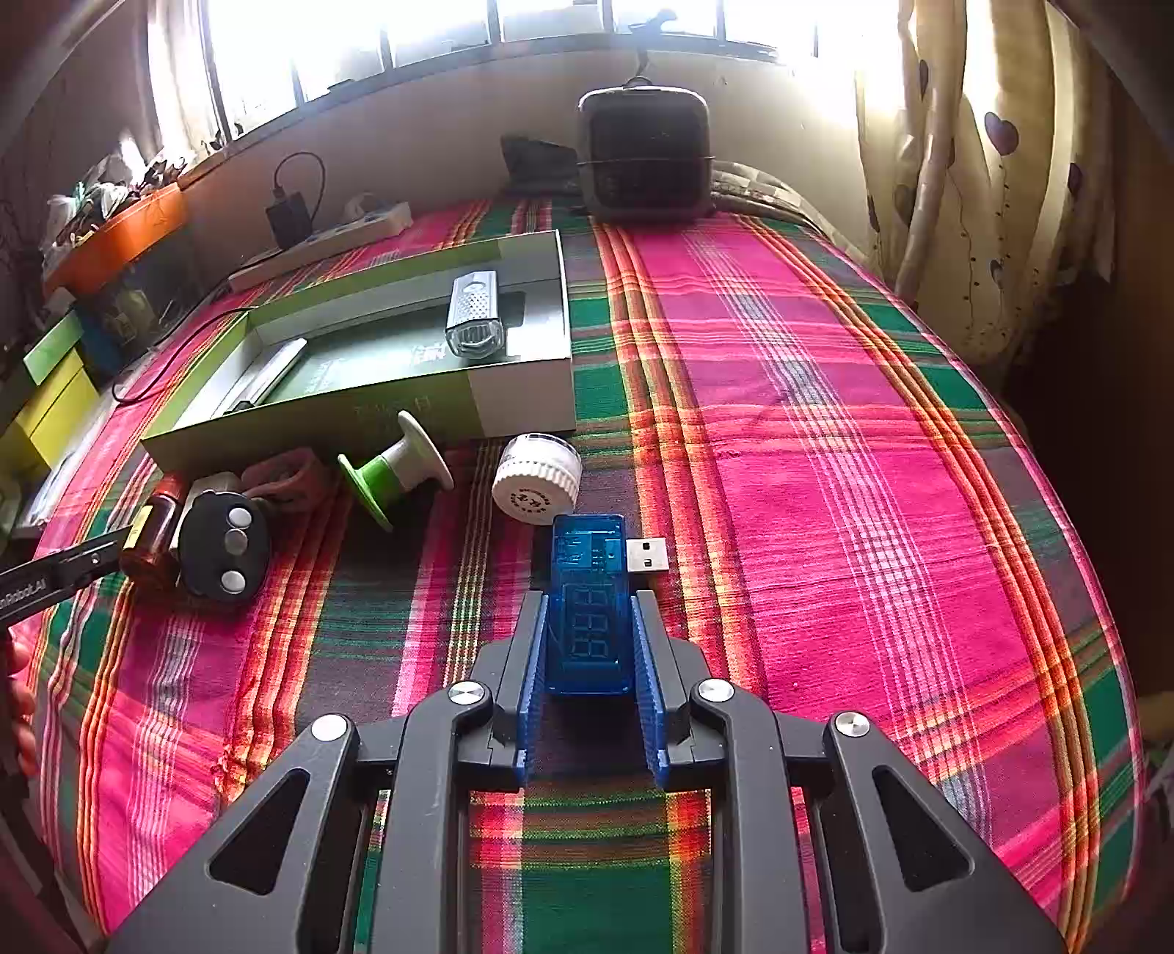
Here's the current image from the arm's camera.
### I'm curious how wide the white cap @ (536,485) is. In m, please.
0.026 m.

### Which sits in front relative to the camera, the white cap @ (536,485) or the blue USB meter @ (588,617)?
The blue USB meter.

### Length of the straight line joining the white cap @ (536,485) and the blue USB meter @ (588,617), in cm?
4.4 cm.

